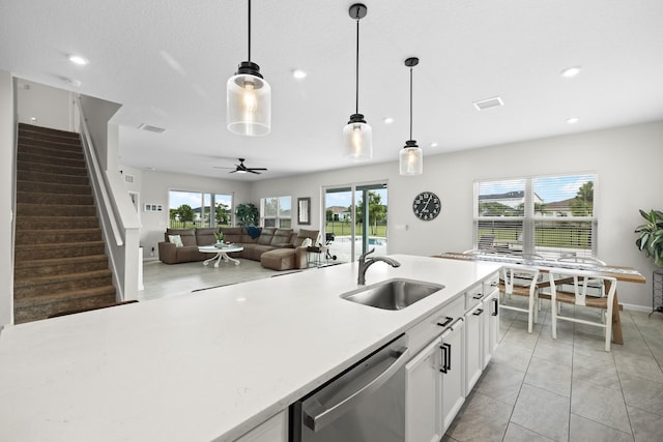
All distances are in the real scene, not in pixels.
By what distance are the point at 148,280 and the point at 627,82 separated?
24.7ft

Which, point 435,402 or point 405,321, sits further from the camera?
point 435,402

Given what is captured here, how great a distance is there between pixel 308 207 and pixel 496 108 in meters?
5.83

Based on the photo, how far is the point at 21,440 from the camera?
0.53m

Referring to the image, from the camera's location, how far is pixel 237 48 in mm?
2281

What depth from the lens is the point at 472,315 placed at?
1.89 metres

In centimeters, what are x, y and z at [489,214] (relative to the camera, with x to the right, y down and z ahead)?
(290, -11, 520)

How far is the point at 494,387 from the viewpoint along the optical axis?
2.18 meters

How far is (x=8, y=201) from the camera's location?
8.65 ft

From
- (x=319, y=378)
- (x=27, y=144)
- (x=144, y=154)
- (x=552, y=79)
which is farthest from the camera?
(x=144, y=154)

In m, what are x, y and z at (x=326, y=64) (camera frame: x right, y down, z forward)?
(-0.04, -1.39, 2.51)

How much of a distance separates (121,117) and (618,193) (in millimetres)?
7046

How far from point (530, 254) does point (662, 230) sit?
55.0 inches

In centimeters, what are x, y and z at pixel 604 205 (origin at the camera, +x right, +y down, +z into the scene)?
(400, -23, 415)

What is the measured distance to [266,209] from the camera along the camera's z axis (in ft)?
33.2

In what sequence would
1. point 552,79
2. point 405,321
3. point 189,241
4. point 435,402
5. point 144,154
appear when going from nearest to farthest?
point 405,321 → point 435,402 → point 552,79 → point 144,154 → point 189,241

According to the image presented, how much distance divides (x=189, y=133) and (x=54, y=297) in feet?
9.14

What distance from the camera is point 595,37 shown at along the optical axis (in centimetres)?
210

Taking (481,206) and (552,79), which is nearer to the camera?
(552,79)

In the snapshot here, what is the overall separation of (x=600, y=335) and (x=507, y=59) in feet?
10.1

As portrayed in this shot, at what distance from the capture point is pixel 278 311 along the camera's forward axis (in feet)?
4.25

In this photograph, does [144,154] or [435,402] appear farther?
[144,154]

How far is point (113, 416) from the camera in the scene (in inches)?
23.7
